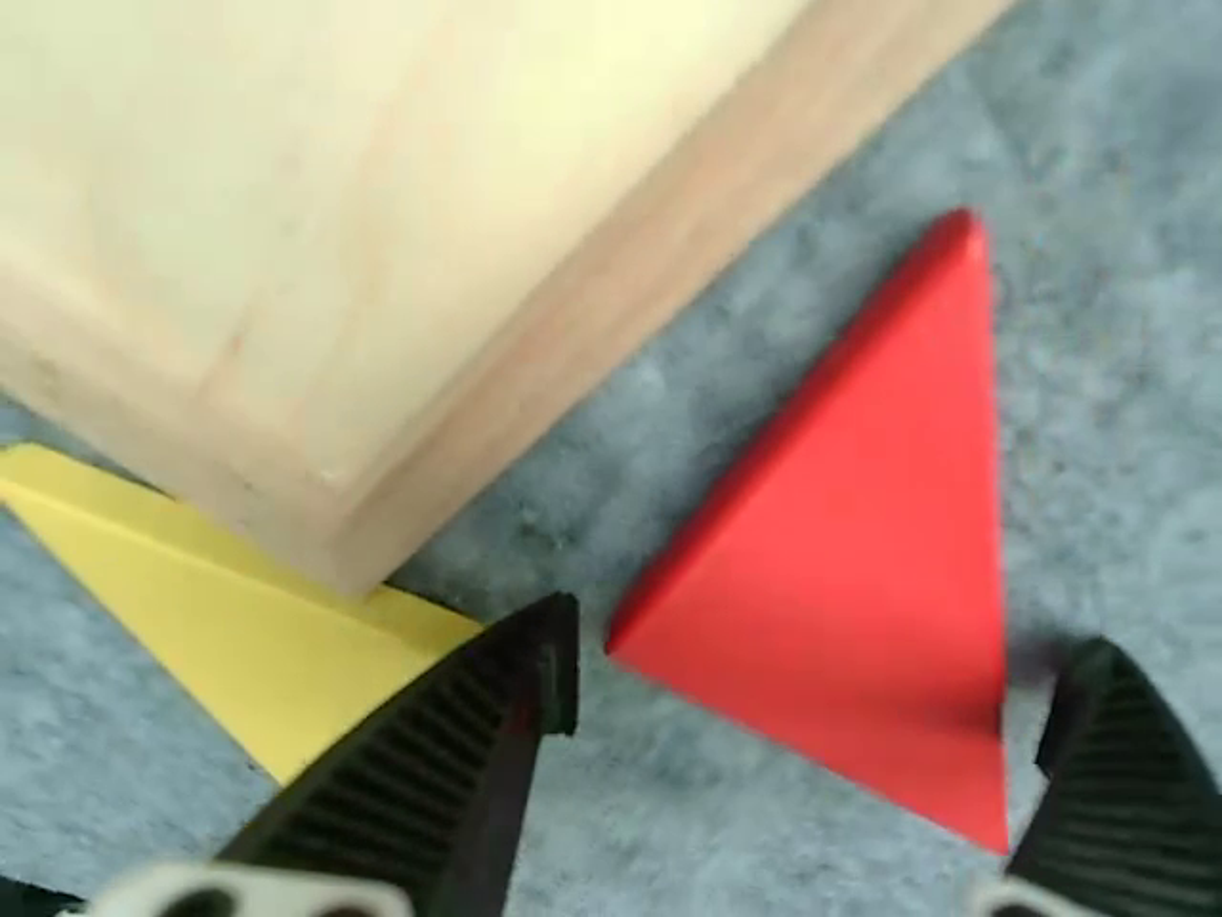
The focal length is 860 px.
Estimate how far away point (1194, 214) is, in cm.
8.1
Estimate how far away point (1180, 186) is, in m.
0.08
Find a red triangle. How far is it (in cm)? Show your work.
Location: (821, 606)
Endpoints: (680, 535), (999, 529)
Size in pixels = √((999 - 680)² + (535 - 529)²) = 319 px
Actual size ≈ 3.6 cm
Depth = focal length × actual size / size in pixels = 860 × 3.6 / 319 = 9.7 cm
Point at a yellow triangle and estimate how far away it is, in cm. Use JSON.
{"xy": [287, 660], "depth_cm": 12.4}
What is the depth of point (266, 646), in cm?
12.3
